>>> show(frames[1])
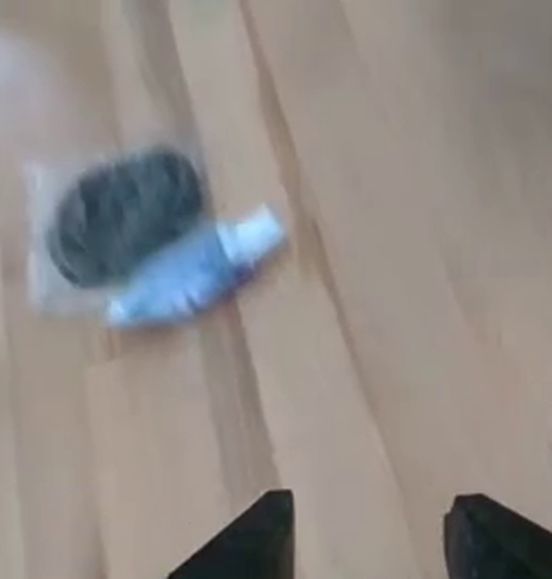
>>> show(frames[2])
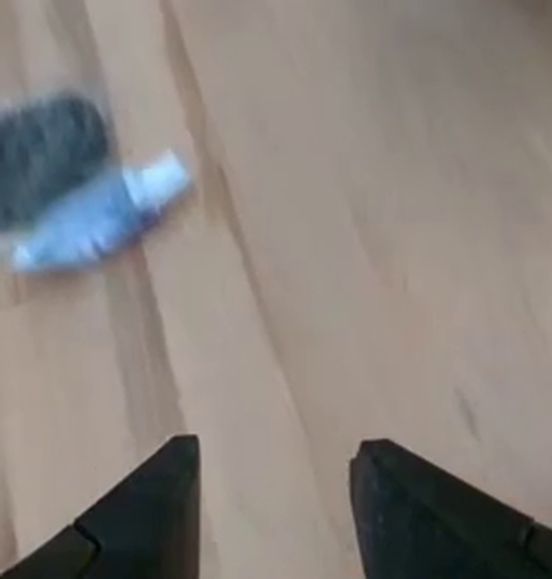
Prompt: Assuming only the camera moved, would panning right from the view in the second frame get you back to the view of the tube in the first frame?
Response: no

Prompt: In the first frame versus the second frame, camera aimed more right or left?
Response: left

